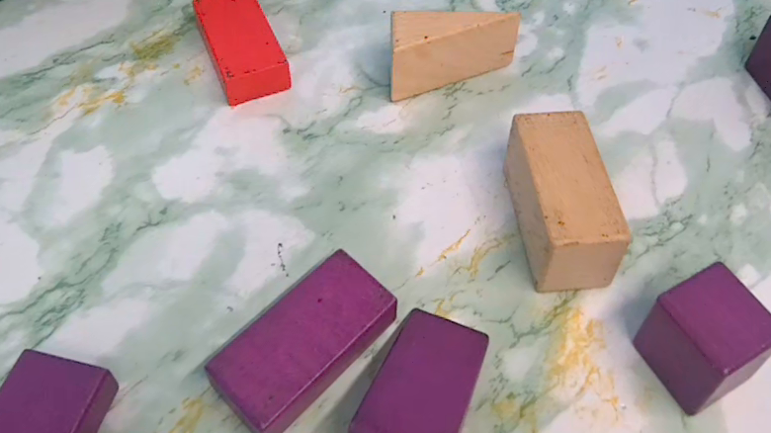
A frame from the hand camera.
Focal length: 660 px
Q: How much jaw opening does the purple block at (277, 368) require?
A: 1.2 in
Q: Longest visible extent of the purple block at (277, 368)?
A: 2.3 in
